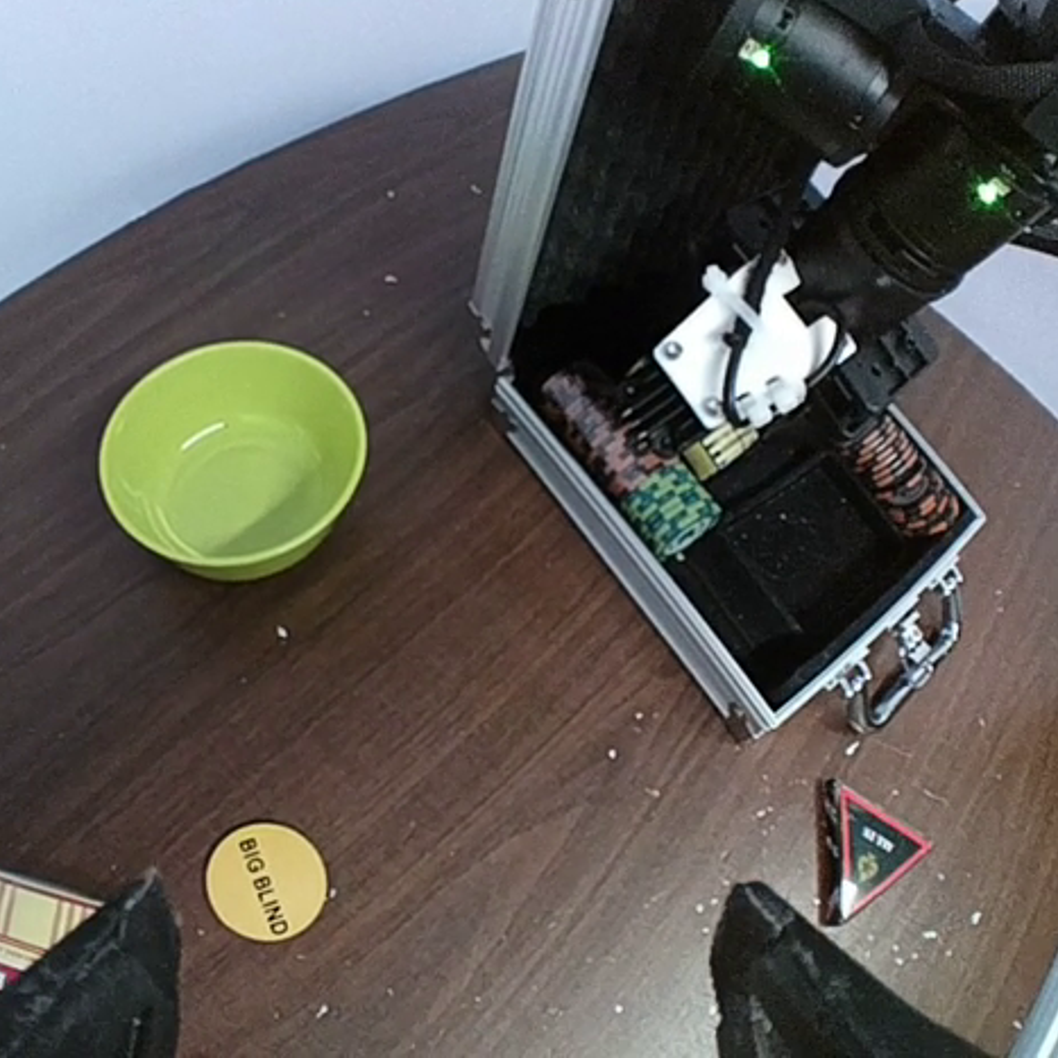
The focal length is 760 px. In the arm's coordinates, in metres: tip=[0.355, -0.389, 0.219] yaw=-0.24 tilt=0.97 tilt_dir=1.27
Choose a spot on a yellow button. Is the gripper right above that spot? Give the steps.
Yellow button: at (266, 871)
Going straight down, the gripper lands at: (393, 944)
Offset right in the image ~ -0.051 m
Offset up in the image ~ 0.027 m
Image right, in the arm's axes = (cos(yaw), sin(yaw)) = (cos(-0.24), sin(-0.24)) = (0.971, -0.238)
Image up, in the arm's axes = (-sin(yaw), cos(yaw)) = (0.238, 0.971)
Move = offset right * image right + offset up * image up = -0.051 * (0.971, -0.238) + 0.027 * (0.238, 0.971) = (-0.043, 0.038) m
Target = tip + move = (0.355, -0.389) + (-0.043, 0.038) = (0.312, -0.351) m
Length of the move = sqrt((-0.043)**2 + 0.038**2) = 0.057 m
Lined up (within 0.02 m)? 0.057 >= 0.02, so no
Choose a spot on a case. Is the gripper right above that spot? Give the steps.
Case: at (794, 603)
Going straight down, the gripper lands at: (393, 944)
Offset right in the image ~ 0.189 m
Offset up in the image ~ 0.150 m
Image right, in the arm's axes = (cos(yaw), sin(yaw)) = (cos(-0.24), sin(-0.24)) = (0.971, -0.238)
Image up, in the arm's axes = (-sin(yaw), cos(yaw)) = (0.238, 0.971)
Move = offset right * image right + offset up * image up = 0.189 * (0.971, -0.238) + 0.150 * (0.238, 0.971) = (0.219, 0.101) m
Target = tip + move = (0.355, -0.389) + (0.219, 0.101) = (0.574, -0.288) m
Length of the move = sqrt(0.219**2 + 0.101**2) = 0.241 m
Lined up (within 0.02 m)? 0.241 >= 0.02, so no
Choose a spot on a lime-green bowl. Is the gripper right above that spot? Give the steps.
Lime-green bowl: at (229, 467)
Going straight down, the gripper lands at: (393, 944)
Offset right in the image ~ -0.085 m
Offset up in the image ~ 0.204 m
Image right, in the arm's axes = (cos(yaw), sin(yaw)) = (cos(-0.24), sin(-0.24)) = (0.971, -0.238)
Image up, in the arm's axes = (-sin(yaw), cos(yaw)) = (0.238, 0.971)
Move = offset right * image right + offset up * image up = -0.085 * (0.971, -0.238) + 0.204 * (0.238, 0.971) = (-0.034, 0.218) m
Target = tip + move = (0.355, -0.389) + (-0.034, 0.218) = (0.321, -0.171) m
Length of the move = sqrt((-0.034)**2 + 0.218**2) = 0.221 m
Lined up (within 0.02 m)? 0.221 >= 0.02, so no
